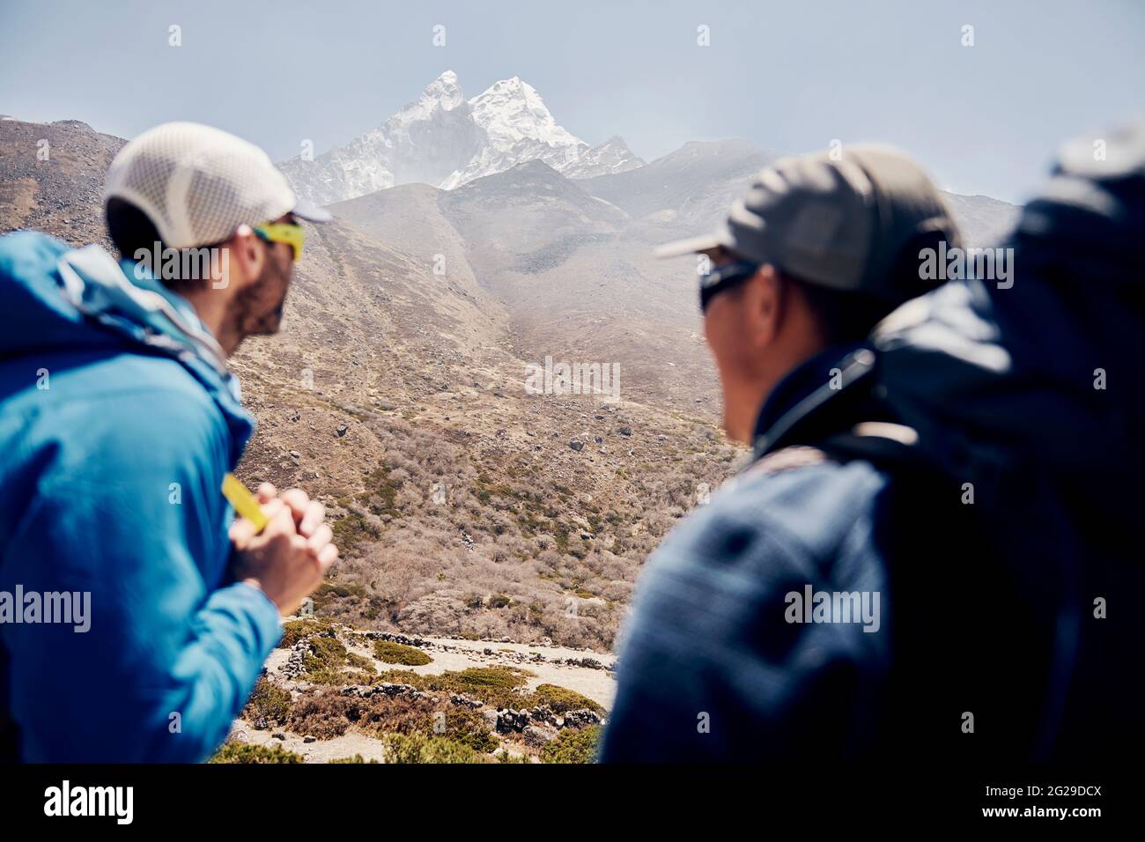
closest to cam between the white mesh cap at pixel [201, 185] and the man with backpack at pixel [804, 505]?
the man with backpack
closest to cam between pixel [908, 393] and pixel [104, 601]?
pixel [908, 393]
Could you estimate how far the gray baseball cap at pixel [837, 222] is from the camera? (Unit: centimetres)
69.4 centimeters
Determine whether pixel [69, 455] is positioned at a distance of less than 100 centimeters from the camera. Write 1 for yes and 0 for no.
1
In three-dimensional space, how far apart are the man with backpack at pixel [804, 505] and the white mesh cap at pixel [201, 185]? (Unit: centimetres)
75.4 centimeters
How far is pixel [905, 186] from me, looking through this camera? (Unit: centimetres)
71.4 centimeters
